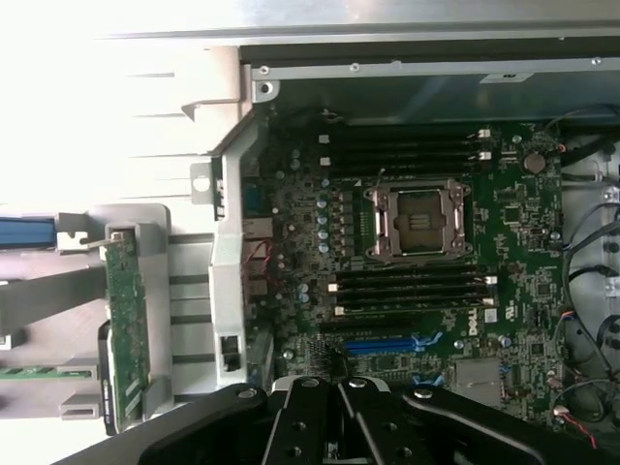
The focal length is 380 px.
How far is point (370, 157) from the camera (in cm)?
35.8
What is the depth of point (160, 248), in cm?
37.0
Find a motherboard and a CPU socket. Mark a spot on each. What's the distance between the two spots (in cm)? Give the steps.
Motherboard: at (403, 244), depth ≈ 36.0 cm
CPU socket: at (418, 213), depth ≈ 36.0 cm
Gap in the image plane ≈ 3.3 cm
Depth gap = 36.0 - 36.0 = 0.0 cm
Distance = √(gap in the image plane² + depth gap²) = √(3.3² + 0.0²) = 3.3 cm
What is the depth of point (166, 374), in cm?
37.5
